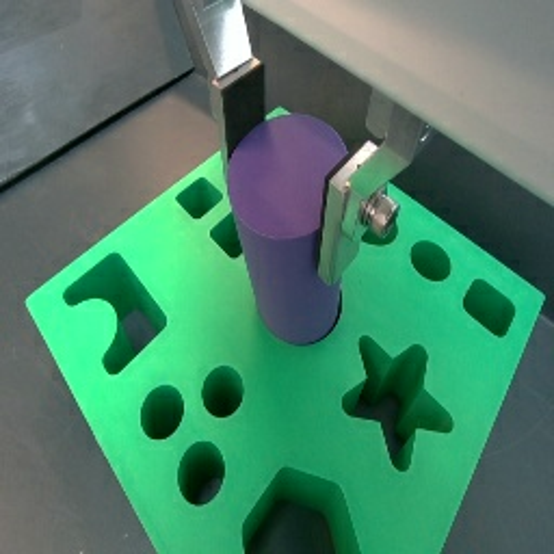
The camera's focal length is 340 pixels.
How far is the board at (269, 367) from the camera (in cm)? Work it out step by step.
Physical size: about 25.6 cm
Opposite edges: (37, 327), (498, 407)
Size in pixels = sqrt((498 - 37)^2 + (407 - 327)^2) = 468 px
Distance = focal length * physical size / size in pixels = 340 * 25.6 / 468 = 18.6 cm
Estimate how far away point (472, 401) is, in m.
0.176
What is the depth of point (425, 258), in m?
0.239
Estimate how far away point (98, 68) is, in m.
0.363
